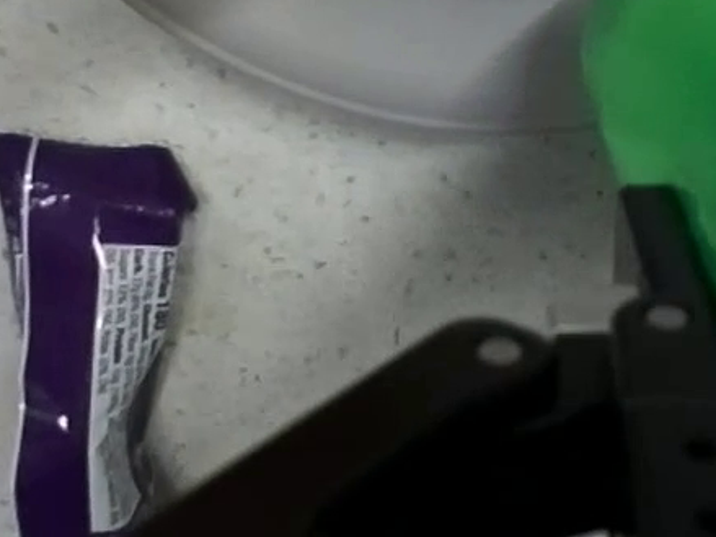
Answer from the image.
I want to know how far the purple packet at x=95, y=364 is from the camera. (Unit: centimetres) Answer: 28.2 centimeters
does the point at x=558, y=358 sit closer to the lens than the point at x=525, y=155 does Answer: Yes
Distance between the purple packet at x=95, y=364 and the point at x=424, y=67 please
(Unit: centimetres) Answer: 10.1 centimeters
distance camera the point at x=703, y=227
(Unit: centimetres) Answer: 14.6 centimeters
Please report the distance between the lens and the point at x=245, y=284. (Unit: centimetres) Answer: 30.6 centimeters
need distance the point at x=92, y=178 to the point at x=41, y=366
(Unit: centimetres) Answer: 4.4 centimeters
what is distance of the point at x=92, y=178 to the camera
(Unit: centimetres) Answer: 27.8 centimeters
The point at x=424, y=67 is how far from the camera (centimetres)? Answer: 27.0 centimeters
